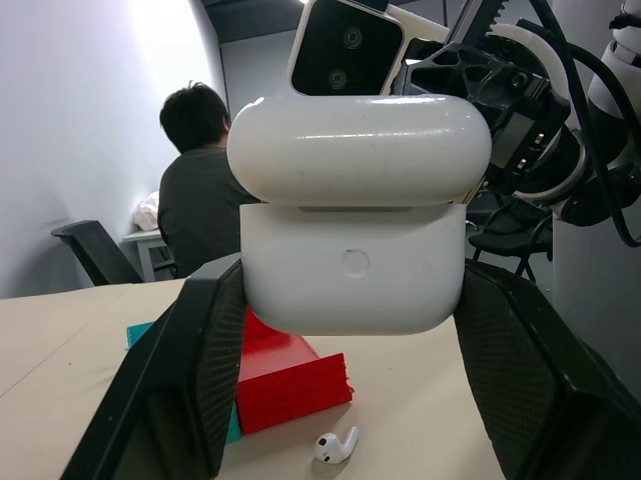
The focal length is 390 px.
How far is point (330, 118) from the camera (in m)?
0.072
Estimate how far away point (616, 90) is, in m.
0.213
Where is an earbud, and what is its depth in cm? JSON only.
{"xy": [331, 450], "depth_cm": 21.6}
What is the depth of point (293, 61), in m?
0.176
